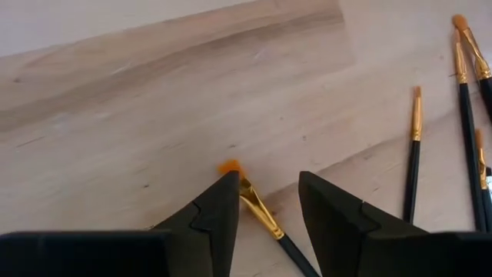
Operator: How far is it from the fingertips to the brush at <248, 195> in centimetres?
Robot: 1.2 cm.
